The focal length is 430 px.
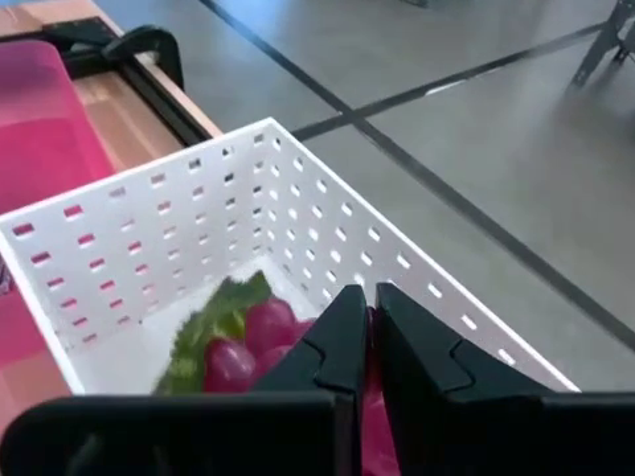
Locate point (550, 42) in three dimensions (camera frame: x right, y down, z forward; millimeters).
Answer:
(1571, -1310, 2788)

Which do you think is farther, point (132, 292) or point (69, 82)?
point (69, 82)

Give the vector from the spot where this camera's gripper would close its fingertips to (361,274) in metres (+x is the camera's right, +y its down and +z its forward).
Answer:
(0.009, 0.002, 0.128)

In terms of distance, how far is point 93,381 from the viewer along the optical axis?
0.834 feet

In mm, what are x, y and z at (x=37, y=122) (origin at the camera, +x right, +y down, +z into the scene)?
(-254, -105, 398)

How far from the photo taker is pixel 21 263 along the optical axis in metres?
0.190

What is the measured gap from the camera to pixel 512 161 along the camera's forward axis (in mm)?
1875

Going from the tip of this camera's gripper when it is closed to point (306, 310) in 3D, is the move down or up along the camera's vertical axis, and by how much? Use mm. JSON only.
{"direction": "down", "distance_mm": 32}

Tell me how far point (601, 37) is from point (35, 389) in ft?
9.497

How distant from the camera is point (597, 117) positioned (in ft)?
7.288

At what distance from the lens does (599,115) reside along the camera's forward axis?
7.301ft

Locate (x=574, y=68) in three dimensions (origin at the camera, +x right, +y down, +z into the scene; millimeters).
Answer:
(1602, -1057, 2575)

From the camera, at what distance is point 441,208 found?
1.627m

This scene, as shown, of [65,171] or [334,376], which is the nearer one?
[334,376]

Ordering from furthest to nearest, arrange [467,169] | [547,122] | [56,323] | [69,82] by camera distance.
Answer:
[547,122] > [467,169] > [69,82] > [56,323]

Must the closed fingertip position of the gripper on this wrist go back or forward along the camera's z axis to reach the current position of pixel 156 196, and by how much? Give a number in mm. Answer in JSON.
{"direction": "forward", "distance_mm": 111}

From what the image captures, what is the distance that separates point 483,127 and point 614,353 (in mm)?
1159

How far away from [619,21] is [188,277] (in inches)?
109.51

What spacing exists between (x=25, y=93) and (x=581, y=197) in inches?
76.70

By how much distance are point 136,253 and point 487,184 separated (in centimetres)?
173.2

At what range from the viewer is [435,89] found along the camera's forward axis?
2.203 m

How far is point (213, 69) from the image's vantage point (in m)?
2.093

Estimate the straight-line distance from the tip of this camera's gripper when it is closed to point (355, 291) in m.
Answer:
0.013

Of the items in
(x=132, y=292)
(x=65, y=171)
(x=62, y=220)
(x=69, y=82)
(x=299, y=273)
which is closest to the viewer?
(x=62, y=220)

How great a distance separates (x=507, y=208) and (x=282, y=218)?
5.233 feet

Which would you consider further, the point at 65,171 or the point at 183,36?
the point at 183,36

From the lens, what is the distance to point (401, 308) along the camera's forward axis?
8.8cm
